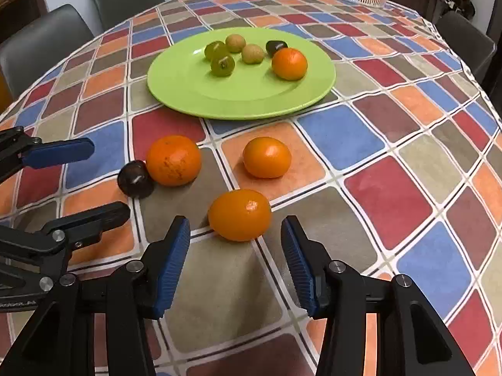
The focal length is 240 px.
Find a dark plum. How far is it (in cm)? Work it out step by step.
Pixel: (134, 178)
Endpoints: (126, 163), (143, 198)
Span in the image = √((143 − 126)² + (198 − 163)²) = 39 px
Actual span ≈ 2.8 cm
Depth = focal length × actual span / span in the image = 240 × 2.8 / 39 = 17.2 cm
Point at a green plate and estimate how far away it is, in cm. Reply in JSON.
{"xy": [193, 92], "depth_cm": 24.2}
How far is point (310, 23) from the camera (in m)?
0.406
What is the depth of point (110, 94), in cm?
27.1
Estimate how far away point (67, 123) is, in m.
0.242
